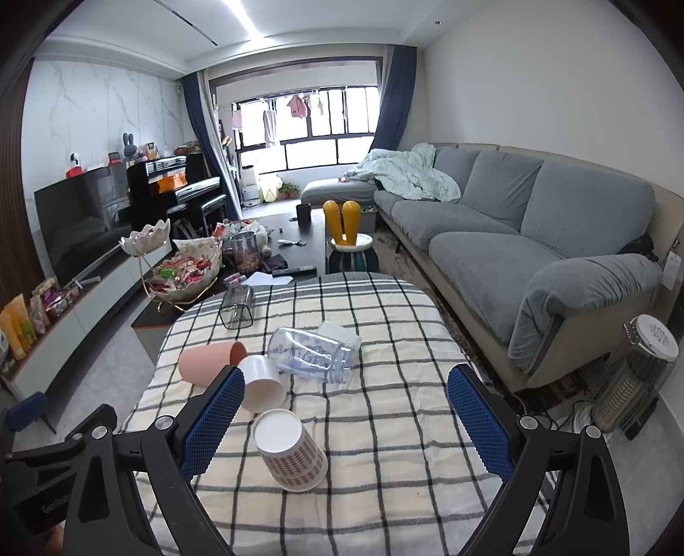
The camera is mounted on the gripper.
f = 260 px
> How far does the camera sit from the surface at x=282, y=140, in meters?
4.069 meters
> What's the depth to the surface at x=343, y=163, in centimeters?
447.7 centimeters
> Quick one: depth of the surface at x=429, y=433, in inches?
11.5 inches
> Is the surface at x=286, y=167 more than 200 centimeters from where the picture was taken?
yes
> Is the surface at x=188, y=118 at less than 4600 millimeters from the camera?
yes
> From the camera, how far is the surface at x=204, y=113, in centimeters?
243.8 centimeters
